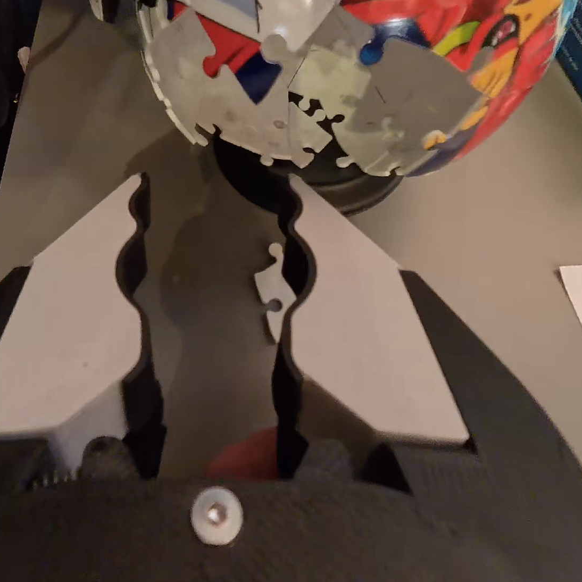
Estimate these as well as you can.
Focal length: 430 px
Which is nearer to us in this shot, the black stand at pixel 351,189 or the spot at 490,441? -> the spot at 490,441
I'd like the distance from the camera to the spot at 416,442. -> roughly 7.0 centimetres
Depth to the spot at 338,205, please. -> roughly 18.5 centimetres
